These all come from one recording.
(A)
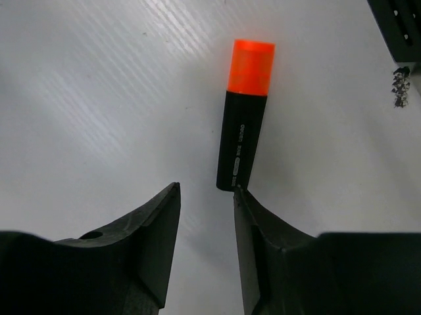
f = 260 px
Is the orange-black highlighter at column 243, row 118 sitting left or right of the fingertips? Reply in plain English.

My answer: right.

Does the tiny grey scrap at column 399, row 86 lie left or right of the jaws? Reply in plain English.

Confirmed: right.

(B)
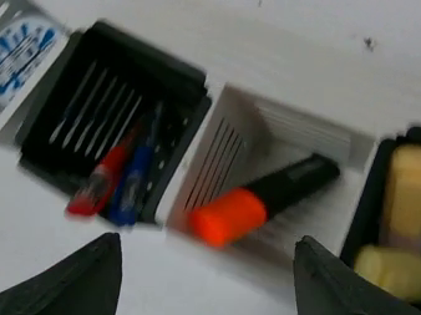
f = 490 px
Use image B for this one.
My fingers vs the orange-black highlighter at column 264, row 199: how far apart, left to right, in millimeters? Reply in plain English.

Looks like 26 mm right.

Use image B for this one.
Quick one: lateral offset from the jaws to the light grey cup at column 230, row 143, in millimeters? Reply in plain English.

It comes to 8 mm right.

